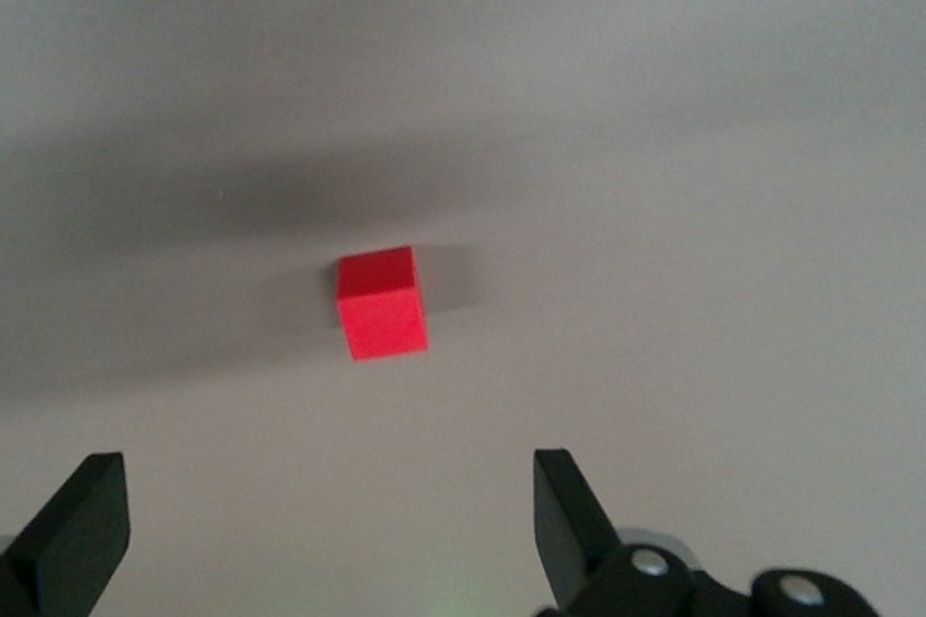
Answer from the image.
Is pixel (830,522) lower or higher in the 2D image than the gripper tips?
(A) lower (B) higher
A
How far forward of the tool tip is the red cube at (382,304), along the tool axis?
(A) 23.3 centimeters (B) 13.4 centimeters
B
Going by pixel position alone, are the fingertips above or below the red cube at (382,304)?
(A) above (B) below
B
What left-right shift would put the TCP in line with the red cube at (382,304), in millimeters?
15 millimeters right
